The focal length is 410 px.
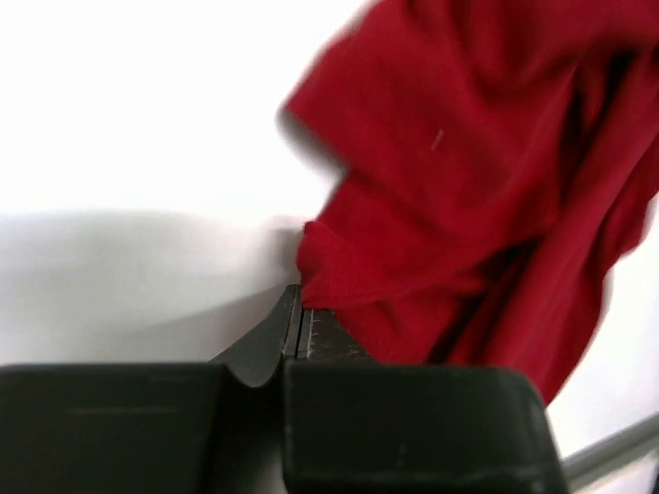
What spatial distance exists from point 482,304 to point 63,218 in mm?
173

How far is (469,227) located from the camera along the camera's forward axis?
6.93 inches

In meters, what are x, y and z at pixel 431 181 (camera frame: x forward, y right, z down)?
(0.162, 0.044, -0.028)

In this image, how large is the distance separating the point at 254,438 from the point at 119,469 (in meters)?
0.029

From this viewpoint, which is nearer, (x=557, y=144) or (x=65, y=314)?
(x=65, y=314)

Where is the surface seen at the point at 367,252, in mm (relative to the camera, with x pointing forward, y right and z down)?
(161, 18, 1)

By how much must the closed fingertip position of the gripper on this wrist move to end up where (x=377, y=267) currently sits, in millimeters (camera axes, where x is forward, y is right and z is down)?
(13, 28, -10)

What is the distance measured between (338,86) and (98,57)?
2.92 inches

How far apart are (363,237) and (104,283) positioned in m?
0.092

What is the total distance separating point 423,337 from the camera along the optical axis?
185 mm

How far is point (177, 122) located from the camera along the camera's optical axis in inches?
4.88

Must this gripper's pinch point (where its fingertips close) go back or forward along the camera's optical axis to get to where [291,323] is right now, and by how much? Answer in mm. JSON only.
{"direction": "back", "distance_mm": 45}

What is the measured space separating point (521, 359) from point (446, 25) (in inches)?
6.17

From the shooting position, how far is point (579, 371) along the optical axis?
0.897ft

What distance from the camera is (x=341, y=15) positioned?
139mm

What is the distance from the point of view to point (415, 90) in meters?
0.149

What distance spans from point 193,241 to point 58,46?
6.5 cm

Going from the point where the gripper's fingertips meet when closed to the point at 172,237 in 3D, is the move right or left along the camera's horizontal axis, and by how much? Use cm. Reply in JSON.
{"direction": "left", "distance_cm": 4.3}

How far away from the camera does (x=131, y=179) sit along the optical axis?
0.122m

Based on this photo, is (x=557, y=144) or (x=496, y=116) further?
(x=557, y=144)

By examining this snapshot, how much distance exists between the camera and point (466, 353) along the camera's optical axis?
0.189 metres

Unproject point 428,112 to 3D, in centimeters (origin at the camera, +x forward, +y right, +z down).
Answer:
(15.3, 4.1, -5.2)

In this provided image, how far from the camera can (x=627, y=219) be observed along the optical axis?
0.219 metres

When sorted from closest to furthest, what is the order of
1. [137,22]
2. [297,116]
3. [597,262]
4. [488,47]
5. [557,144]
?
[137,22], [297,116], [488,47], [557,144], [597,262]

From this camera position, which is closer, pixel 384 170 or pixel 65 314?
pixel 65 314

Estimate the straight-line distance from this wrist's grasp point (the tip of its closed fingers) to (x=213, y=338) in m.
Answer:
0.037

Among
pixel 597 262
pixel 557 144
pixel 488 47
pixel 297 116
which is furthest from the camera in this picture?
pixel 597 262
